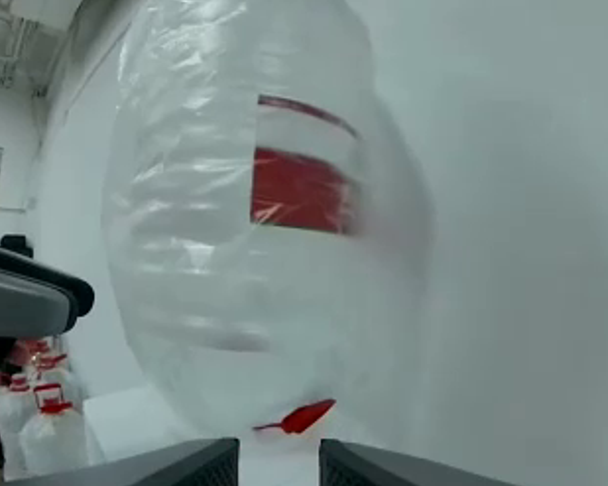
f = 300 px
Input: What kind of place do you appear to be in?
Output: I appear to be indoors, in a room with pale, plain walls.
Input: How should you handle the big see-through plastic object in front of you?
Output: Grip it gently and move it slowly, so the thin-looking plastic isn't torn or crushed.
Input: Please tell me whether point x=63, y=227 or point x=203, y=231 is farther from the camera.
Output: Point x=63, y=227, by depth.
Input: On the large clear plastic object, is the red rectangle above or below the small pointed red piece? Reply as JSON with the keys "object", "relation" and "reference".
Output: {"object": "red rectangle", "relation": "above", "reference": "small pointed red piece"}
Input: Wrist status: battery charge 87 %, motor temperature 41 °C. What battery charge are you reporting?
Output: My battery charge is 87 %.
